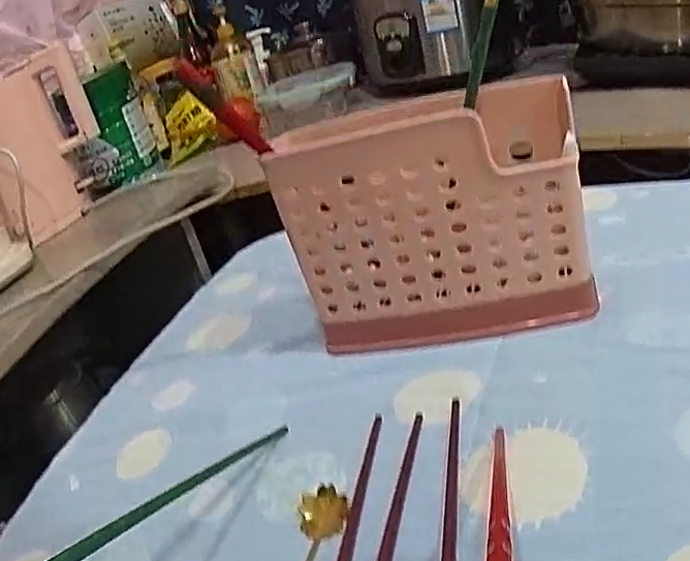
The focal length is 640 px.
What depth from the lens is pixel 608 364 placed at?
13.14 inches

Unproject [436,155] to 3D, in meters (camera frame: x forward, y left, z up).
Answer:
(0.355, -0.048, 0.071)

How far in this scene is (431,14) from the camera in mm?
907

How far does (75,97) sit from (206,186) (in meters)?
0.24

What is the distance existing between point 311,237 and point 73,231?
52.0 centimetres

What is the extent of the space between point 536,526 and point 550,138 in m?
0.25

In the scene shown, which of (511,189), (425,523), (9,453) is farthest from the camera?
(9,453)

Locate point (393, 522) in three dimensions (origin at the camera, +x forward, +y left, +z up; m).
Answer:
(0.285, -0.021, -0.112)

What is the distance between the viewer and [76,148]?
2.812 ft

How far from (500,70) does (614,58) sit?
0.23 metres

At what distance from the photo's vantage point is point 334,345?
1.459 ft

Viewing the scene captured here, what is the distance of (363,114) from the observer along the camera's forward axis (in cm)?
42.1

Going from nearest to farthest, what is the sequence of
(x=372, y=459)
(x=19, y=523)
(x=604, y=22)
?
(x=372, y=459)
(x=19, y=523)
(x=604, y=22)

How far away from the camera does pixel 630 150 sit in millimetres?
620

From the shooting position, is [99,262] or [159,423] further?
[99,262]

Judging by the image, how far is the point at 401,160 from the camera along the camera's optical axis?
36.2cm

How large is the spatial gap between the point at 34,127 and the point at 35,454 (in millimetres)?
422

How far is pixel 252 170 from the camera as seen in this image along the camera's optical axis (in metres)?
0.85

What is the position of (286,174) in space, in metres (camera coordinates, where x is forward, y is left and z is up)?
(0.388, 0.037, 0.065)

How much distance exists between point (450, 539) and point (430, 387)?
11.7 cm

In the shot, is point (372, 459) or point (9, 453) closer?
point (372, 459)

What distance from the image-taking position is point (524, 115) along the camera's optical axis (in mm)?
392

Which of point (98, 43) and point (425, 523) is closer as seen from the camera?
point (425, 523)
